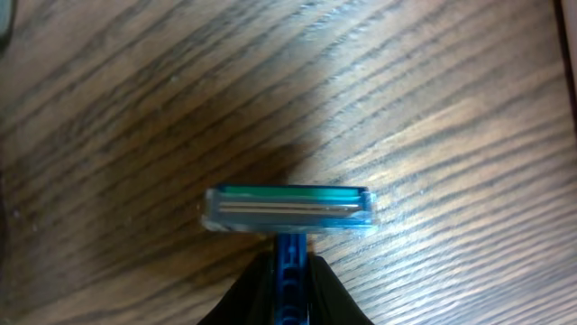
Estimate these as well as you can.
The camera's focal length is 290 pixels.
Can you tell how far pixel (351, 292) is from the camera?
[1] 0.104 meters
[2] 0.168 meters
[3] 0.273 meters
[1]

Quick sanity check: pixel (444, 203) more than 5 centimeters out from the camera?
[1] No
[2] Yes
[2]

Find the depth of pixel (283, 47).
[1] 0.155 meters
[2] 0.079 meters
[2]

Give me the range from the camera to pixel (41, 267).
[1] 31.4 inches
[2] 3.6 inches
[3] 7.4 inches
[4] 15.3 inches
[2]

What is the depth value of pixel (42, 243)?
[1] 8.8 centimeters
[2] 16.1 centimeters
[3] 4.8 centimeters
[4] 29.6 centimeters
[1]

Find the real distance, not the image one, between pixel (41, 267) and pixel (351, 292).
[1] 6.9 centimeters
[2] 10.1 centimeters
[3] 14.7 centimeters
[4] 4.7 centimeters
[2]

